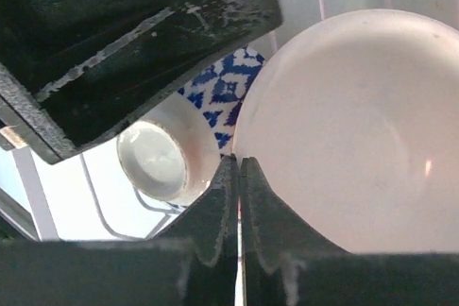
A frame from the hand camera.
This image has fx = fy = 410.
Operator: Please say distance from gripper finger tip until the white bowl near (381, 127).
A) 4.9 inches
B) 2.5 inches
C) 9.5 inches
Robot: B
